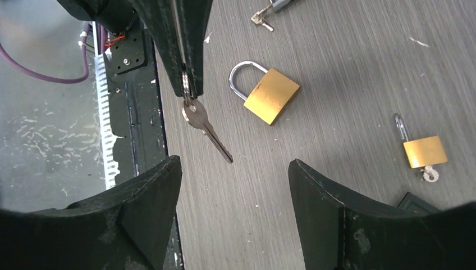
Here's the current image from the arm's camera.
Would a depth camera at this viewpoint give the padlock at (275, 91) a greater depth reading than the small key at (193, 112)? yes
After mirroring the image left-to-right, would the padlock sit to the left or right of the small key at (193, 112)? left
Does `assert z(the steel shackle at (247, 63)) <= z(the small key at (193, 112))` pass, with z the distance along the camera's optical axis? no
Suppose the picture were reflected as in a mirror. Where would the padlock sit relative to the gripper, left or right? left
